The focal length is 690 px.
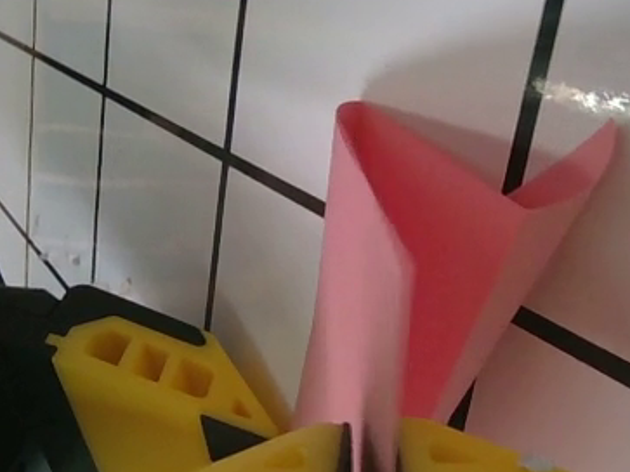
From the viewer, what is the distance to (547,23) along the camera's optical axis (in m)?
0.111

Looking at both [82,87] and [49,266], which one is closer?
[82,87]

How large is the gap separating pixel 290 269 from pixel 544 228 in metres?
0.083

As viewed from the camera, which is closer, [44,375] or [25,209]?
[44,375]

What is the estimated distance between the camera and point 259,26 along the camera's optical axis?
0.181 metres

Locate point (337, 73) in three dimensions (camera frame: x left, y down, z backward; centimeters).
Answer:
(-0.5, -3.7, -15.7)

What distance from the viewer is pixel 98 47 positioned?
0.276 metres

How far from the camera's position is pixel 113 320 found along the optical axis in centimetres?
18.7

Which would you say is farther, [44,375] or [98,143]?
[98,143]

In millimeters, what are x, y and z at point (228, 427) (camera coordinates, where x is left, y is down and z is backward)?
(21, 48, -175)

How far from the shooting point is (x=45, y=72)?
335 millimetres

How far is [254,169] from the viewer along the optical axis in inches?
7.45

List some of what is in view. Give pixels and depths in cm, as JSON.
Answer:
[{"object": "paper plane", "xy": [441, 249], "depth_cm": 12.9}]

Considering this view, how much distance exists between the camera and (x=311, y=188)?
168 mm

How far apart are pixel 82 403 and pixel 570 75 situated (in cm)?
14.3

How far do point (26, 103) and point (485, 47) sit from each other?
0.304 metres

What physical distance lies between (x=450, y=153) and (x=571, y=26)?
1.32 inches

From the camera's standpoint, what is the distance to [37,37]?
0.341m
